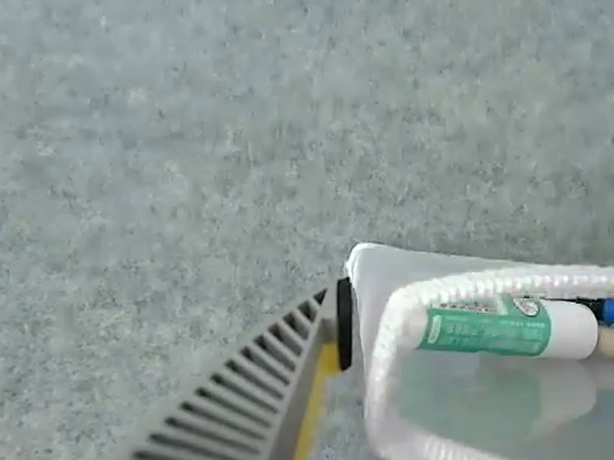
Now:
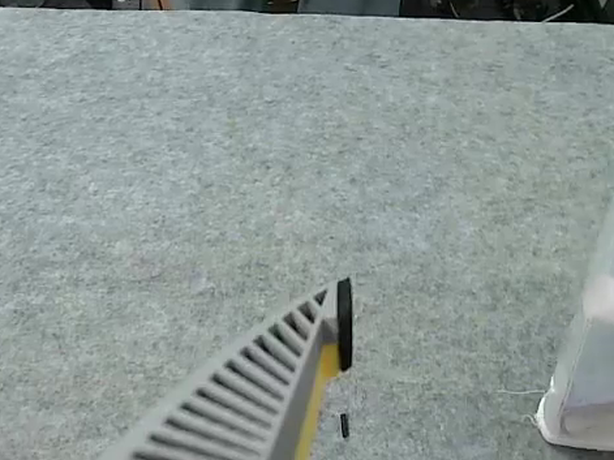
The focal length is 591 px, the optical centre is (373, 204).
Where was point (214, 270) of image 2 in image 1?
[241, 131]
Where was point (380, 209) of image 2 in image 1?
[436, 71]
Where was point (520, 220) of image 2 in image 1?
[604, 97]
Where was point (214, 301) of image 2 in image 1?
[240, 171]
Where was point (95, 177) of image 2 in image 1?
[107, 10]
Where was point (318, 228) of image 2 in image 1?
[362, 89]
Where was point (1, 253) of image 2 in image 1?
[5, 94]
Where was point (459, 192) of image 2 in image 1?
[533, 56]
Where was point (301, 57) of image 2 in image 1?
out of view
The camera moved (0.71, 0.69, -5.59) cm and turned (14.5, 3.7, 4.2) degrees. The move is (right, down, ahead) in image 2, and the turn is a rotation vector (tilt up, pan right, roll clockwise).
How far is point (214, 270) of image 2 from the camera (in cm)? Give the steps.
In image 1: (241, 131)
Lens distortion: small
Corrected for the turn = (241, 131) rotated by (-14.5, -3.7, -4.2) degrees = (200, 293)
Disparity in y = 293 - 270 = 23 px
Pixels from centre = 293 - 204 = 89 px
Depth = (focal length · move down - pixels from centre · move ahead) / disparity = (591 · 0.69 - 89 · (-5.59)) / 23 = (407.79 - (-497.51)) / 23 = 905.3 / 23 = 39.4 cm
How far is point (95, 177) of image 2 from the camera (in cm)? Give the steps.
In image 1: (107, 10)
Lens distortion: small
Corrected for the turn = (107, 10) rotated by (-14.5, -3.7, -4.2) degrees = (65, 183)
Disparity in x = 65 - 95 = -30 px
Pixels from centre = 65 - 373 = -308 px
Depth = (focal length · move right - pixels from centre · move ahead) / disparity = (591 · 0.71 - (-308) · (-5.59)) / (-30) = (419.61 - 1721.72) / (-30) = -1302.11 / (-30) = 43.4 cm
